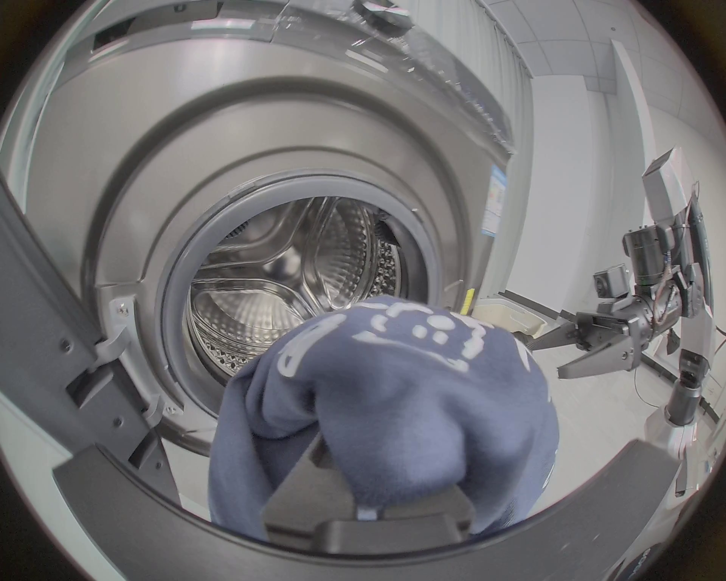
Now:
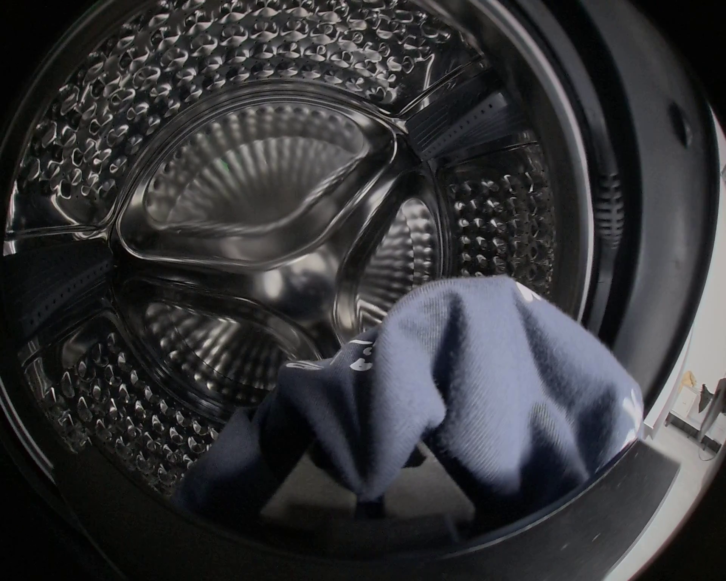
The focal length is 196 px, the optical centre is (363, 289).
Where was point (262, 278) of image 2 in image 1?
[263, 267]
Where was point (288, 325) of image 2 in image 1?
[280, 288]
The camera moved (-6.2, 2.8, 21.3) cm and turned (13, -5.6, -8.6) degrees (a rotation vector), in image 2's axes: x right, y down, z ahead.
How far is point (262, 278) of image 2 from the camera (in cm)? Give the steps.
In image 1: (263, 267)
Lens distortion: too large to triangulate
Depth by eye: about 20.3 cm
